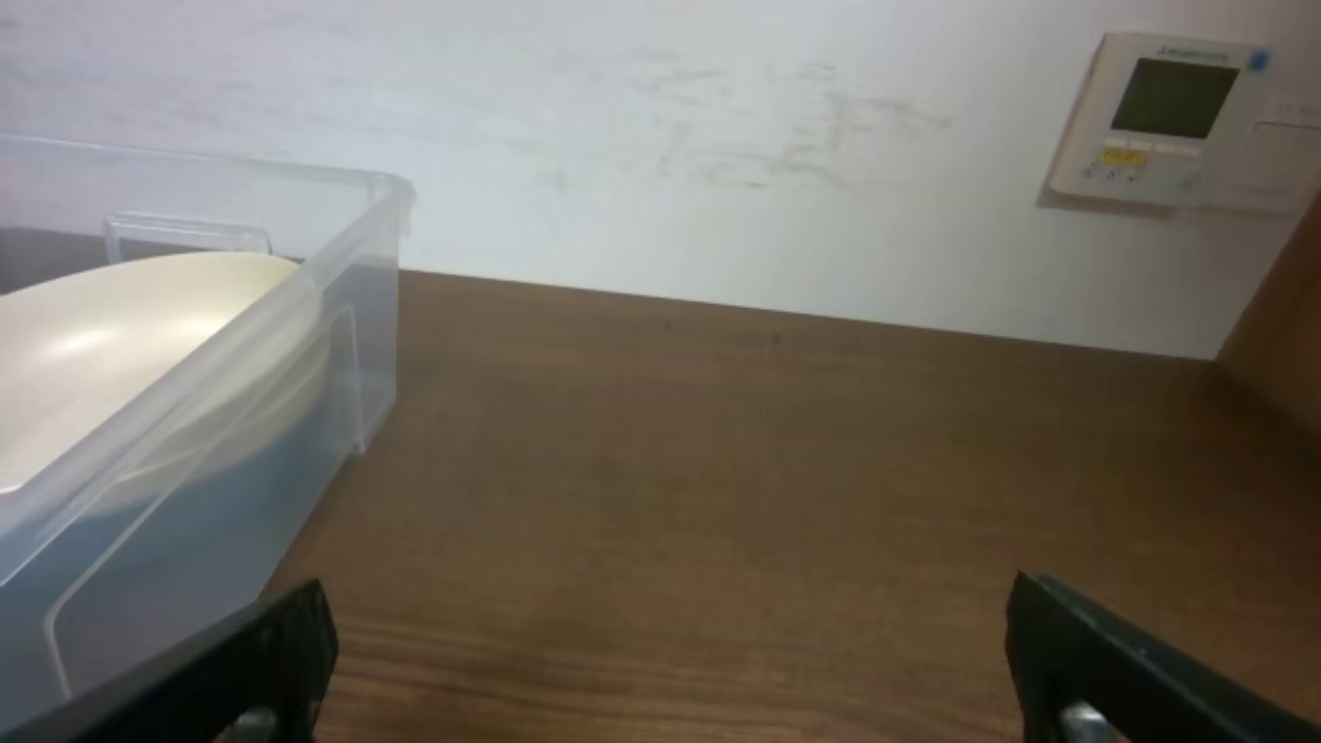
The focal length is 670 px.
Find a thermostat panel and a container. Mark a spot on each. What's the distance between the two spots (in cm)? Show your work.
Thermostat panel: pixel (1173, 118), depth ≈ 53.1 cm
Container: pixel (246, 432), depth ≈ 25.9 cm
Gap in the image plane ≈ 61.7 cm
Depth gap = 53.1 - 25.9 = 27.2 cm
Straight-line distance = √(gap in the image plane² + depth gap²) = √(61.7² + 27.2²) = 67.4 cm
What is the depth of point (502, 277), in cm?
62.4
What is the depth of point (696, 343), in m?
0.555
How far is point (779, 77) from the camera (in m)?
0.537
